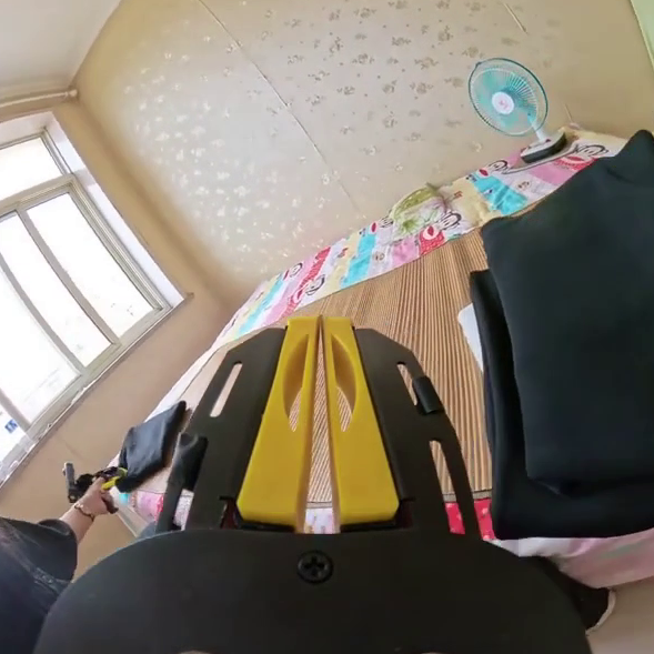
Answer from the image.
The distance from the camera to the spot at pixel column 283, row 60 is one hundred twenty-three centimetres.
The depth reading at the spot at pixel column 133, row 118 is one hundred fifty-nine centimetres.
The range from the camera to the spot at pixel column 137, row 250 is one hundred ninety centimetres.
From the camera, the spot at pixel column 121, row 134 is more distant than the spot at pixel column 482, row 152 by forty-three centimetres.
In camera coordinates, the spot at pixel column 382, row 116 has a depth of one hundred thirty centimetres.
